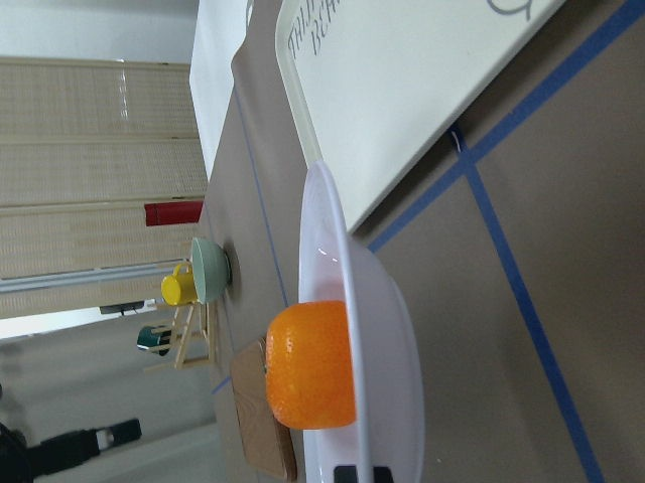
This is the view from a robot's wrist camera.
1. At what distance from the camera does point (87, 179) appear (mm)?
1905 millimeters
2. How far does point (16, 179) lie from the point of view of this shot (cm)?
180.5 centimeters
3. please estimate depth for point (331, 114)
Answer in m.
0.437 meters
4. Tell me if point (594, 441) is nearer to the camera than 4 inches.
no
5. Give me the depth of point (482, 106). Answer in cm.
26.9 centimeters
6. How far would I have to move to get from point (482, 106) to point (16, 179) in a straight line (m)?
2.008 meters
